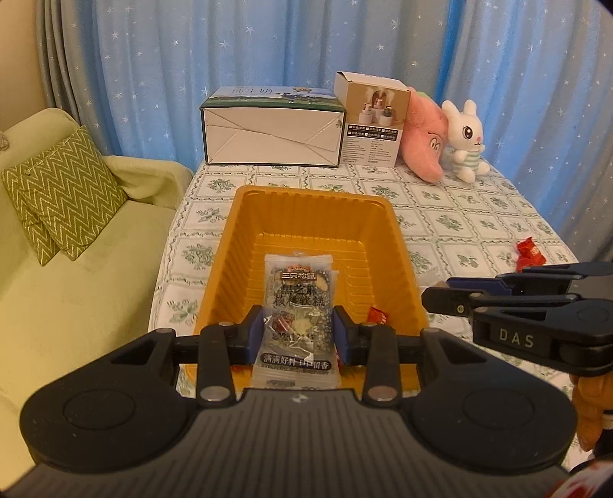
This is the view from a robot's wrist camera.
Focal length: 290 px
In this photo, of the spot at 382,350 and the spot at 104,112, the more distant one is the spot at 104,112.
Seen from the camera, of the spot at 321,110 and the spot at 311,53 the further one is the spot at 311,53.
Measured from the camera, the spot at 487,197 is 55 centimetres away.
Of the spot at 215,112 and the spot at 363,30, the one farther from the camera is the spot at 363,30.
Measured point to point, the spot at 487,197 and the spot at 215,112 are 61 centimetres apart.
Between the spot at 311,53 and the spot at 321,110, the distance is 39 centimetres.
